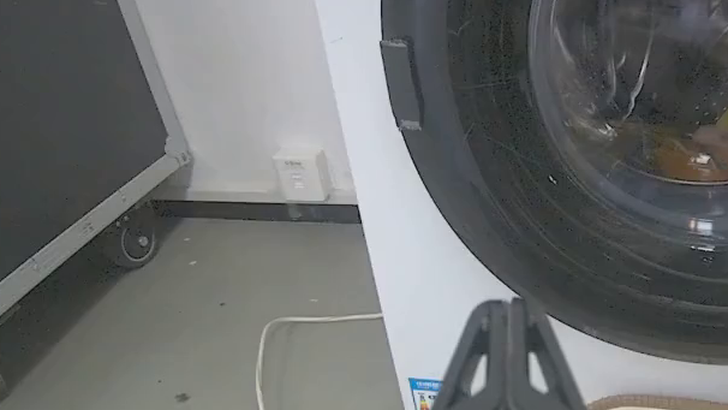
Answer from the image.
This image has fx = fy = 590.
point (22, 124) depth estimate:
1001 millimeters
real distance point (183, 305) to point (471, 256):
752 millimeters
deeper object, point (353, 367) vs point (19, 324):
point (19, 324)
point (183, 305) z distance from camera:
1138 millimeters
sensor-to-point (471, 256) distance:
522 millimeters
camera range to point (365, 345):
922 millimeters
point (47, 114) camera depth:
1041 millimeters
